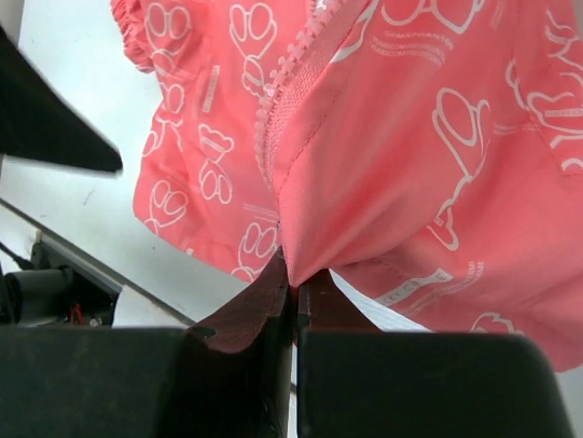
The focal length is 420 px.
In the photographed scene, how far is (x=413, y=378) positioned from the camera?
1.23 inches

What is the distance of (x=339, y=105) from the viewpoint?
0.11m

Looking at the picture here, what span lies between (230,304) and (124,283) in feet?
1.34

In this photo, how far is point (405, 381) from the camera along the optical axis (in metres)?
0.03

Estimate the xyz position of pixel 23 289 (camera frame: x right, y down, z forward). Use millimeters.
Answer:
(-287, 75, 471)

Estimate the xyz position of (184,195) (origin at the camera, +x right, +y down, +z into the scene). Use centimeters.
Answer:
(-9.4, -2.1, 38.0)

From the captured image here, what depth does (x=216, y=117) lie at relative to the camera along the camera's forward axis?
36.1 cm

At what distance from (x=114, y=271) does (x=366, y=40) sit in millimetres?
431

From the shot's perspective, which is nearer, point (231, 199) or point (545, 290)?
point (545, 290)

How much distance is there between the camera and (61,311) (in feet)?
1.64

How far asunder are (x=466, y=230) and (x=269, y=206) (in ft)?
0.62

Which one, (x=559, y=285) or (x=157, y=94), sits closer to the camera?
(x=559, y=285)

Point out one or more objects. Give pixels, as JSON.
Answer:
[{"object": "open zipper teeth", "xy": [291, 57]}]

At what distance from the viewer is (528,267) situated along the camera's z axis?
0.582 feet

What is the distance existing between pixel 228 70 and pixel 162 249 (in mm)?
186

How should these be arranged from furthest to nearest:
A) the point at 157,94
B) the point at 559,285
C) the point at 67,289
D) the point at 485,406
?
the point at 67,289 > the point at 157,94 > the point at 559,285 > the point at 485,406

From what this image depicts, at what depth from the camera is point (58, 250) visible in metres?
0.54

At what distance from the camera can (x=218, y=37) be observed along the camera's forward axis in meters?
0.36
